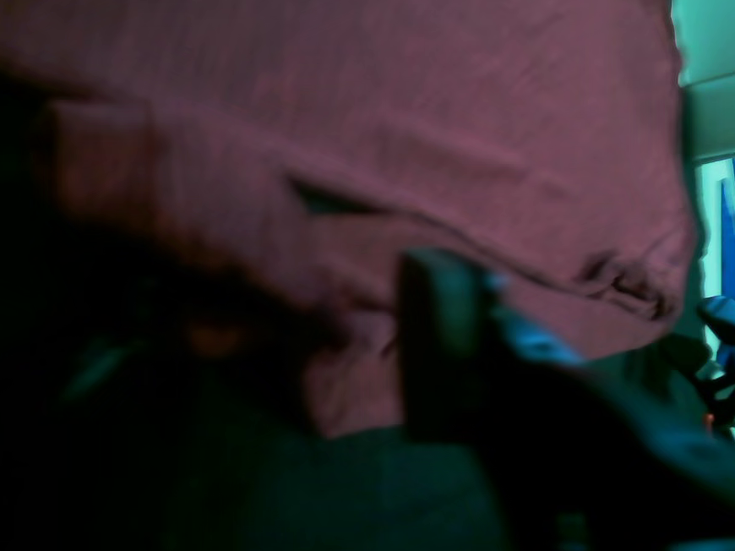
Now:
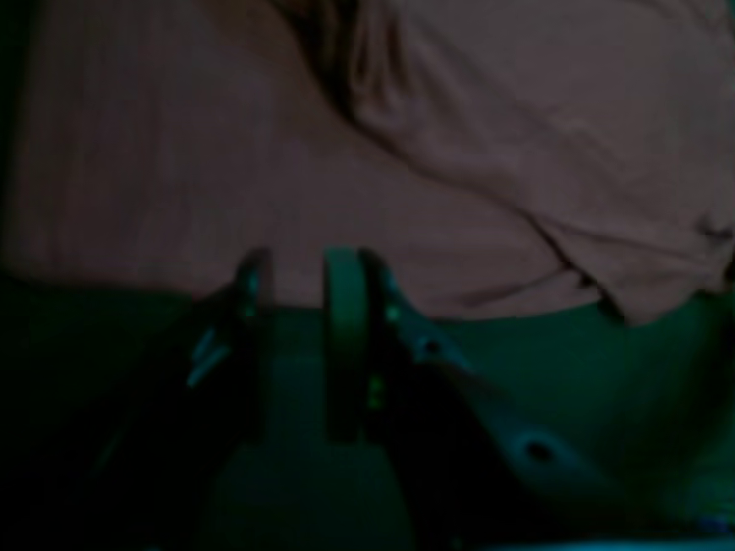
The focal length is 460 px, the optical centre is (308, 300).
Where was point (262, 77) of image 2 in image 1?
out of view
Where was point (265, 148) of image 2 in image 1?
out of view
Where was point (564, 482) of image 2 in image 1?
on the gripper
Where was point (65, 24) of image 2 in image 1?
out of view
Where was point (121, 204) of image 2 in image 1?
out of view
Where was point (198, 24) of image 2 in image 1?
out of view
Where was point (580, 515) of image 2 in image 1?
on the gripper
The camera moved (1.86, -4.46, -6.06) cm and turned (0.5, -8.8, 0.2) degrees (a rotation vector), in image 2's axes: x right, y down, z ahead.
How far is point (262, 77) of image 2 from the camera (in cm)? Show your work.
Same point in image 1: out of view, so can't triangulate
Depth ≈ 19.2 cm
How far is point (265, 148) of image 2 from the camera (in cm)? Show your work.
Same point in image 1: out of view, so can't triangulate
Depth ≈ 19.2 cm
